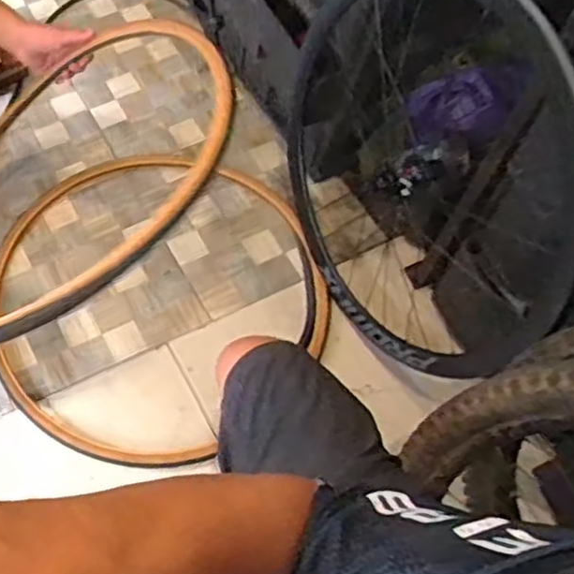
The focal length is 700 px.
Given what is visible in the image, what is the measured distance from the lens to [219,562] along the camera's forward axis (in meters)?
0.351

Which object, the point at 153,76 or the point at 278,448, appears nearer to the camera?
the point at 278,448

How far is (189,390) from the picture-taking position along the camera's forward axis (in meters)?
1.222

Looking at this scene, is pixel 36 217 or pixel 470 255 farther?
pixel 36 217

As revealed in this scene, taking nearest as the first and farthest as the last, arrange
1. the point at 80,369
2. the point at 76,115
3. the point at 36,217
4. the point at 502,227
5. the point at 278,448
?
the point at 278,448 < the point at 502,227 < the point at 80,369 < the point at 36,217 < the point at 76,115

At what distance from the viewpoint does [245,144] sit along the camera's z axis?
1515 millimetres

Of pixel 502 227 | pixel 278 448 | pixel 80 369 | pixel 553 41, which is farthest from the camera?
pixel 80 369

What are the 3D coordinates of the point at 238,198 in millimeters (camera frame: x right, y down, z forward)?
(-104, -178, 1418)

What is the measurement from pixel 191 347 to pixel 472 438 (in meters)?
0.562

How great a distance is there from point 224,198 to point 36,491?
0.672 m

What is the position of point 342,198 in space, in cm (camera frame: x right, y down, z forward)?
(10.3, -18.1, 147.7)

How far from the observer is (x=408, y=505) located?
38.5 centimetres

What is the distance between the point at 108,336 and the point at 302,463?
0.687 m

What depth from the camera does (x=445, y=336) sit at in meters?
1.292

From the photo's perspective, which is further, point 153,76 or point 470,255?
point 153,76

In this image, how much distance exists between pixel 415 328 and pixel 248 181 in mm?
447

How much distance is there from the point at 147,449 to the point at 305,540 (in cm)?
81.4

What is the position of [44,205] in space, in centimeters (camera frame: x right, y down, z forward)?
(-49.4, -16.7, 135.6)

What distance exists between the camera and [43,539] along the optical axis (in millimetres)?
280

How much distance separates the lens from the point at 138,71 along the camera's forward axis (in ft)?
5.339

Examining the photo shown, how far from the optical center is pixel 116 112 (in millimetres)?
1518

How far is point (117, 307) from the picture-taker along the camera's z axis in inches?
50.66

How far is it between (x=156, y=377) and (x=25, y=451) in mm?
265
